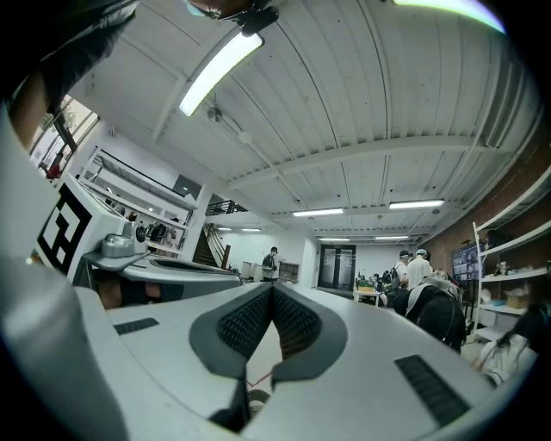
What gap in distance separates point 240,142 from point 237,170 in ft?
2.65

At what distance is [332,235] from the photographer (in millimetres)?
5244

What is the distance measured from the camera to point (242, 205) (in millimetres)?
3828

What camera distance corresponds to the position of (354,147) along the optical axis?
159.0cm

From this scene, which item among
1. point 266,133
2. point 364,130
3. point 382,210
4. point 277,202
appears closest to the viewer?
point 364,130

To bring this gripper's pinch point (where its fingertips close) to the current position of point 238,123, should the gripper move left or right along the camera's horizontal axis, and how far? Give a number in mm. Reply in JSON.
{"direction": "left", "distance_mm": 543}

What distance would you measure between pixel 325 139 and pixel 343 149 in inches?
11.87

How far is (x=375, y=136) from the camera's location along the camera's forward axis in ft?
4.54

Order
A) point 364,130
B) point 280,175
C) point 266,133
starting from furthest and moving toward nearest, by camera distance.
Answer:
point 280,175, point 266,133, point 364,130

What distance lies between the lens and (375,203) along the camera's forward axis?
9.337 ft

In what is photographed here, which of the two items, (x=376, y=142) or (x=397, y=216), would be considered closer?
(x=376, y=142)

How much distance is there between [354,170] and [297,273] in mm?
3927

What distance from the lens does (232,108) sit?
1.43 meters

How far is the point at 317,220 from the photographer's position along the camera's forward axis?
464.6 cm

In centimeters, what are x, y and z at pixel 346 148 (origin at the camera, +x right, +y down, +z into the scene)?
(104.8, -104.3, 165.9)

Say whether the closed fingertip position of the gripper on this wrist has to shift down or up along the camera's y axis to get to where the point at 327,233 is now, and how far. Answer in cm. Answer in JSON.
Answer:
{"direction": "down", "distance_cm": 58.7}

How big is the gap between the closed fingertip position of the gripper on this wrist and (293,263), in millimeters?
5082

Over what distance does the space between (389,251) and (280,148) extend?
608.1 centimetres

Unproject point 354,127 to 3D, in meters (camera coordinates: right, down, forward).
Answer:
(1.055, -1.224, 1.387)

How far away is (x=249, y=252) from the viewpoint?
593.6 cm

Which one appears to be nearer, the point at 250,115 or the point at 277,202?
the point at 250,115

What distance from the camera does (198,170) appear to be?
104.02 inches

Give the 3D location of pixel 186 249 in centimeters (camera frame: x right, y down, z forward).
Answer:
(-182.2, 62.1, 233.0)

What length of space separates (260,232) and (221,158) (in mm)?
4128

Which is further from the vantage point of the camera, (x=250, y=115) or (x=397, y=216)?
(x=397, y=216)

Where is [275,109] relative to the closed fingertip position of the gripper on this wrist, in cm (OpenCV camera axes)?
(-0.1, -146.4, 129.3)

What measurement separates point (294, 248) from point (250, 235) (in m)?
2.33
